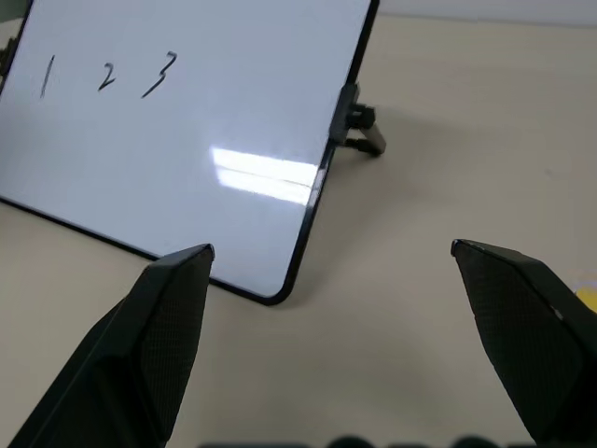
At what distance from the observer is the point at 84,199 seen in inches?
8.81

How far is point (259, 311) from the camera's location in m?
0.197

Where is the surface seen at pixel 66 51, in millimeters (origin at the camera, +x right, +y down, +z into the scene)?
(-150, -114, 240)

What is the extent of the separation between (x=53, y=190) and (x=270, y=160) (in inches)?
5.56

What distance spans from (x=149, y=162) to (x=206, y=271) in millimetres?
140

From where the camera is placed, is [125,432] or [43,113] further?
[43,113]

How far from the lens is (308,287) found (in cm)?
20.6

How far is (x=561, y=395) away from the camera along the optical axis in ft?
0.209

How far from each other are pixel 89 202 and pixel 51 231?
0.134ft

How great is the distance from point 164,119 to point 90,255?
9.6cm

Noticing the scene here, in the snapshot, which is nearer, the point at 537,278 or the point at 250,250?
the point at 537,278

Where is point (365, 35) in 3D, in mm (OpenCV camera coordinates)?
(39, -104, 201)

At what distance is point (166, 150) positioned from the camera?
0.216 metres

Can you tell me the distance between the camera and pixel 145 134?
220mm

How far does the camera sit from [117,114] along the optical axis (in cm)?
22.3

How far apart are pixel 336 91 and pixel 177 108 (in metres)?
0.094

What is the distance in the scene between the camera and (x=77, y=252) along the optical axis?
0.746 feet

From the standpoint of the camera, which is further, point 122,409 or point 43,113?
point 43,113

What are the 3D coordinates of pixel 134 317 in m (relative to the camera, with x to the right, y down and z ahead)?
(-0.028, 0.016, 0.064)

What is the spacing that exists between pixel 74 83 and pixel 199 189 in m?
0.117

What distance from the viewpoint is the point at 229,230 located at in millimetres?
200
